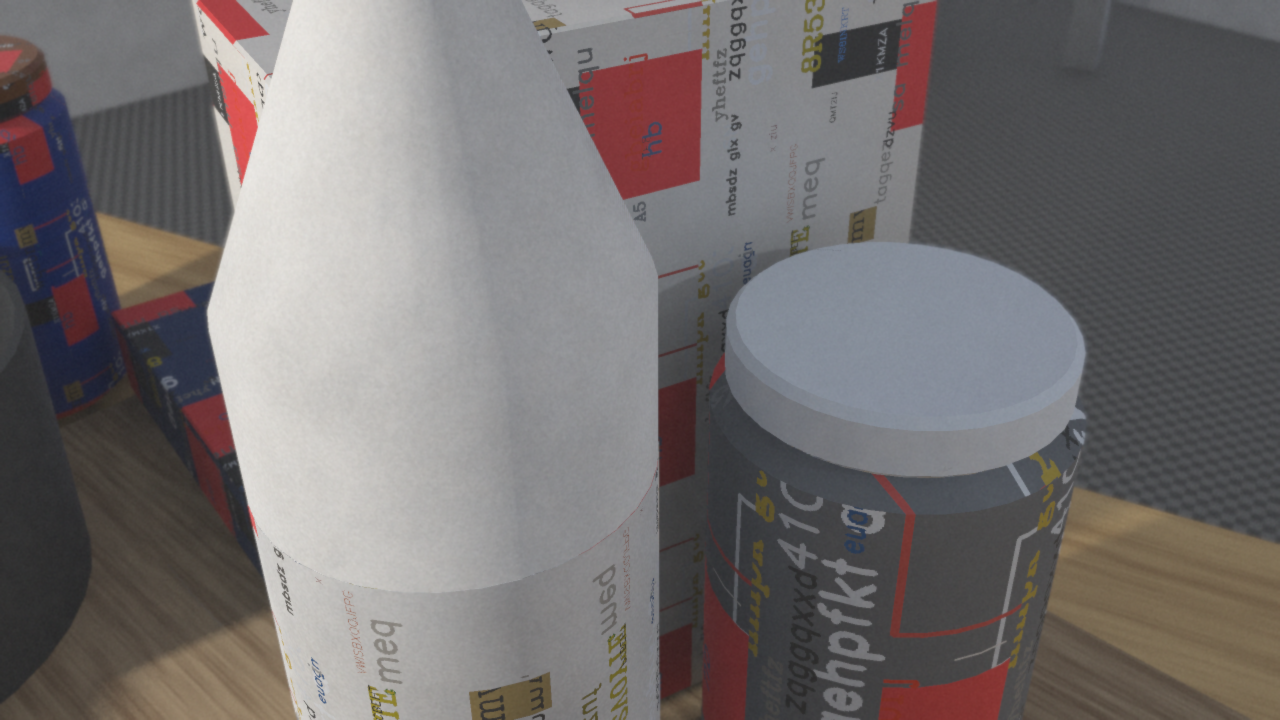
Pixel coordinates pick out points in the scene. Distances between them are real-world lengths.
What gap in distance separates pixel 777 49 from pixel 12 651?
28.7cm

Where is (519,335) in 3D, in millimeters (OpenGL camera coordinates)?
(-18, 4, -189)

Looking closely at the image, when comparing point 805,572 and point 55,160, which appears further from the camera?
point 55,160

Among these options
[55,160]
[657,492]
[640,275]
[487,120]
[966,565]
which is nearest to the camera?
[487,120]

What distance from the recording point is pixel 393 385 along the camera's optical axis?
0.609 ft

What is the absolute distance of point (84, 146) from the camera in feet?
8.32

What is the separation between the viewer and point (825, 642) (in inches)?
10.85

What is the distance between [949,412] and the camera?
0.25 meters

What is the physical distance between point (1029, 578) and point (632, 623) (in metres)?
0.09

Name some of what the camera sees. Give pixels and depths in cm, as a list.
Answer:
- jar (886, 486): 25.3 cm

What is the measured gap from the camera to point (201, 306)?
0.51m

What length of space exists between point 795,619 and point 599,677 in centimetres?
6.1

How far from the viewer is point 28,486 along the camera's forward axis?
37.9 cm

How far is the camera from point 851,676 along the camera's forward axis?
0.28 meters

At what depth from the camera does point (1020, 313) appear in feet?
0.91

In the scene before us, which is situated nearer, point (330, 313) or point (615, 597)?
point (330, 313)

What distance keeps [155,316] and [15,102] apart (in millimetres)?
96

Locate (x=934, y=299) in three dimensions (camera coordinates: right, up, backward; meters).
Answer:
(0.065, 0.013, -0.282)
